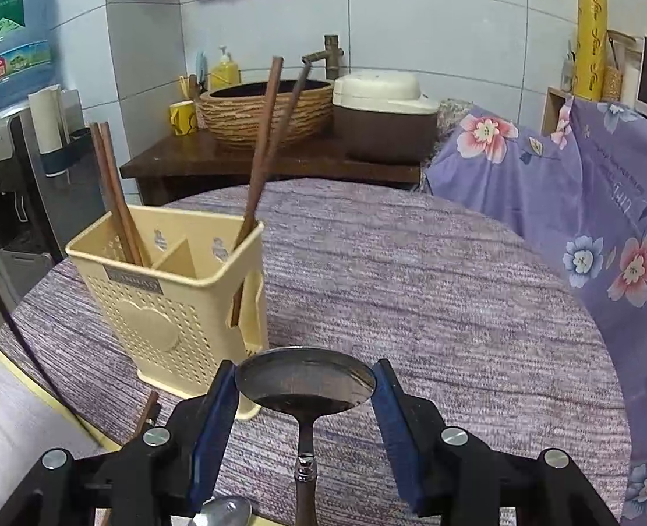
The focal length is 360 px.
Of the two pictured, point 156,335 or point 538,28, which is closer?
point 156,335

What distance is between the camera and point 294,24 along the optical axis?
987mm

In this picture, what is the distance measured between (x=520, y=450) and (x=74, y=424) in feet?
1.311

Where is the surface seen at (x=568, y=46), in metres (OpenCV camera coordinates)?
(0.841, -0.743, 0.836)

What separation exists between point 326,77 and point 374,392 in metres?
1.123

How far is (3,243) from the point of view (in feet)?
2.683

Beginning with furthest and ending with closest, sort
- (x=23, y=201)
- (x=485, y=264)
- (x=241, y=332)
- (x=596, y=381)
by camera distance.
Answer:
(x=23, y=201)
(x=485, y=264)
(x=596, y=381)
(x=241, y=332)

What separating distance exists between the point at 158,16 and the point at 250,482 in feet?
4.132

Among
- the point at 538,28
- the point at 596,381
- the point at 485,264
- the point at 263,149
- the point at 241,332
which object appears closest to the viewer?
the point at 263,149

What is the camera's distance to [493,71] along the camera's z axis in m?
0.968

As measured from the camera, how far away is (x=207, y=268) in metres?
0.267

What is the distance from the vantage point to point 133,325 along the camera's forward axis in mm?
242

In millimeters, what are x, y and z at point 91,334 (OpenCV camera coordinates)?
(-272, 82, 351)

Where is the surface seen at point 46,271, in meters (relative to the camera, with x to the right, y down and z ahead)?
(-0.817, 0.017, 0.827)

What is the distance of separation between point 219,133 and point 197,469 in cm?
90.3

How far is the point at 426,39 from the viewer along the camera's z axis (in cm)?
95.4

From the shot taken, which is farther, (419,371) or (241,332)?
(419,371)

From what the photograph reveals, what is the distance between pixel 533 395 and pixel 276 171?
0.692 m

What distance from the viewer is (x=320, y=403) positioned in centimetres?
10.1

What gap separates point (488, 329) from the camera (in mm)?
352

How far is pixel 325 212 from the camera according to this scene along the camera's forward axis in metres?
0.561

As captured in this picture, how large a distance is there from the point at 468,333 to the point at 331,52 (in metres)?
0.943

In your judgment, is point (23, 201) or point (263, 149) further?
point (23, 201)
